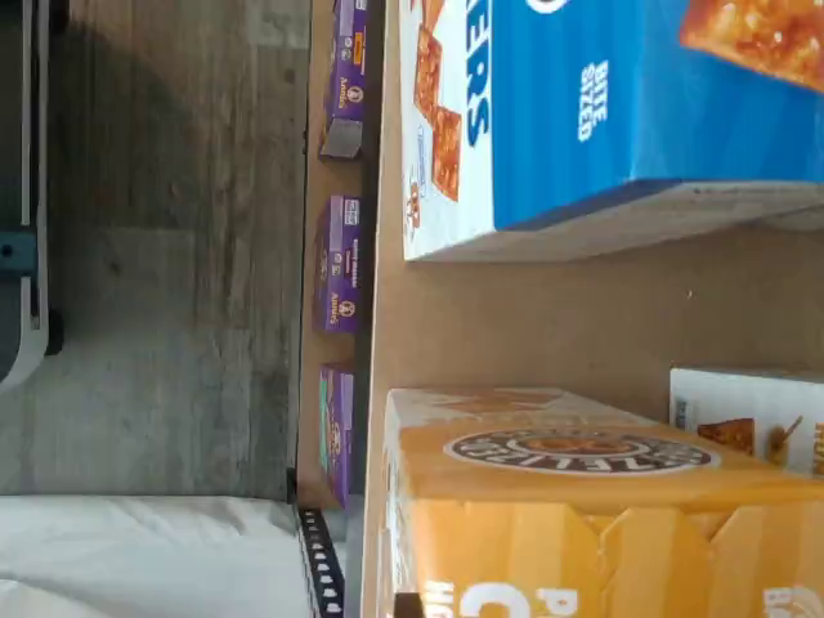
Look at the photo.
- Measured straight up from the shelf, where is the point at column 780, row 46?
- 21.9 centimeters.
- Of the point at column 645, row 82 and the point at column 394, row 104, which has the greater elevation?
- The point at column 645, row 82.
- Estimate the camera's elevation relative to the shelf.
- 32.9 centimeters.
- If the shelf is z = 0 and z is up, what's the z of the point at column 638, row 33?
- 21.3 centimeters.
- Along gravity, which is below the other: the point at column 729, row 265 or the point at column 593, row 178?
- The point at column 729, row 265.
